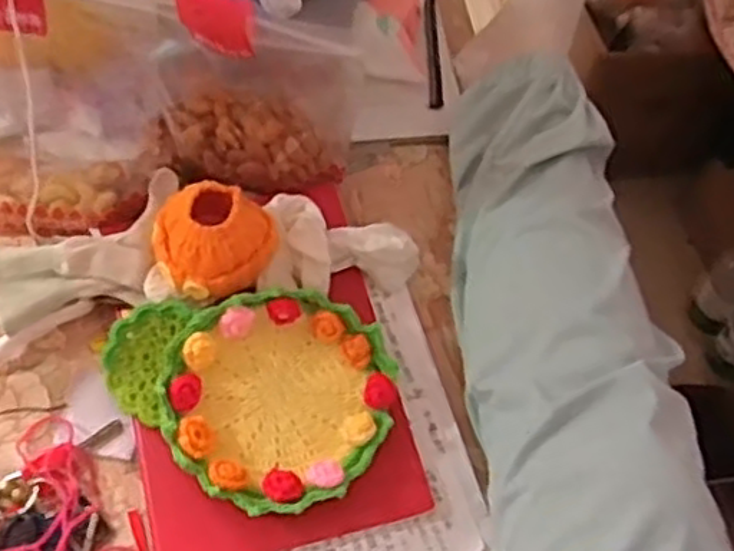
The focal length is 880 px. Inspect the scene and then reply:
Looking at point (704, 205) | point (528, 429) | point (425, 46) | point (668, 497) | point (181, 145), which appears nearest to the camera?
point (668, 497)

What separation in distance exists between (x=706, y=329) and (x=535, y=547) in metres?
0.78

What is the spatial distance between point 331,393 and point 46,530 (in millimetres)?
198

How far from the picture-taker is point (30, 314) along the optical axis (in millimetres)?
583

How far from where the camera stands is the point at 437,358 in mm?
631

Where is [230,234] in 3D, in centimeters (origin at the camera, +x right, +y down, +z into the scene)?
(-8.8, -2.6, 56.1)

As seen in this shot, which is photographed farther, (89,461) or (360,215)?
(360,215)

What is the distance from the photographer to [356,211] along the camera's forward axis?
2.254ft

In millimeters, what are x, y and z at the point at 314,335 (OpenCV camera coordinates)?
(-35, 40, 593)

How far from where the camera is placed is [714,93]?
42.75 inches

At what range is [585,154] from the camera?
671 mm

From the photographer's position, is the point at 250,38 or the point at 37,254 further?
the point at 37,254

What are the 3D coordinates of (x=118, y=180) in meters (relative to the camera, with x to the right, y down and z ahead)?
(-0.181, -0.069, 0.633)

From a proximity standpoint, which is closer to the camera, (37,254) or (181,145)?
(37,254)

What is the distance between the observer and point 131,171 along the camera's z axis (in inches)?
25.22

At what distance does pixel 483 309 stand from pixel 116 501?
0.911 ft

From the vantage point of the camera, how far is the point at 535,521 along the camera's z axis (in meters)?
0.51

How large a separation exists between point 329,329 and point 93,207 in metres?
0.19

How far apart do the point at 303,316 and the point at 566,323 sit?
6.82 inches

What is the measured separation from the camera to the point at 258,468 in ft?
1.83

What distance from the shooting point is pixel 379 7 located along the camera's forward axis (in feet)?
2.41

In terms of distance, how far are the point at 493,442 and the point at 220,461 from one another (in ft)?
0.57

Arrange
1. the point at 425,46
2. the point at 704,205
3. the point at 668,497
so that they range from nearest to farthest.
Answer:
the point at 668,497 < the point at 425,46 < the point at 704,205
